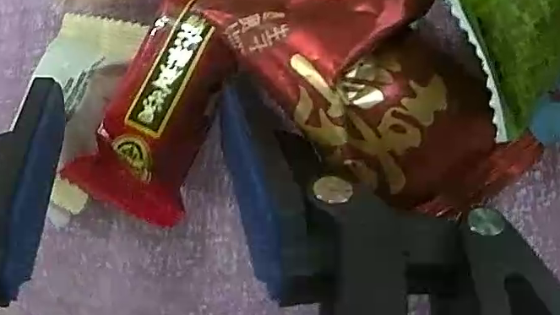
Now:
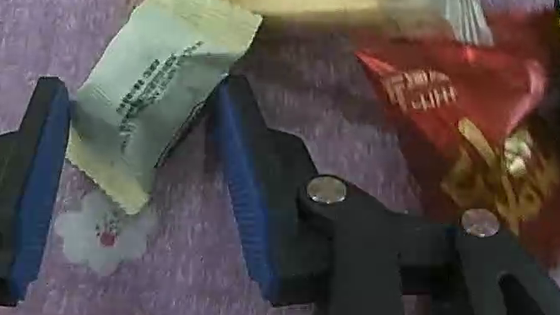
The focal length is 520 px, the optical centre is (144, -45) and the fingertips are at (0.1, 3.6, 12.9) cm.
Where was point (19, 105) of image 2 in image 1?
[6, 99]
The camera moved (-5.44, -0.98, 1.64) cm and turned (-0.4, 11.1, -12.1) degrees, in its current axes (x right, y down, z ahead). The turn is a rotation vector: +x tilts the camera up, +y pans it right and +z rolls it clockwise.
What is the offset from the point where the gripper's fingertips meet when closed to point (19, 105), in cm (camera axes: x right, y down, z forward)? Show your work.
Same point in image 1: (6, 99)
Lens distortion: small
Without the rotation = (6, 99) rotated by (0.4, -11.1, 12.1) degrees = (-138, 61)
Shift in x = -138 − 19 = -157 px
Pixels from centre = -138 − 144 = -282 px
Depth = (focal length × move right − pixels from centre × move ahead) ÷ shift = (520 × (-5.44) − (-282) × 1.64) ÷ (-157) = (-2828.8 − (-462.48)) ÷ (-157) = -2366.32 ÷ (-157) = 15.1 cm
Right of the camera ≈ -3.8 cm
Down from the camera ≈ 4.6 cm
From the fingertips = (right, down, depth) − fingertips = (-3.8, 4.6, 15.1) − (0.1, 3.6, 12.9) = (-3.9, 1.0, 2.2) cm
Is that point where the fingertips would close? no
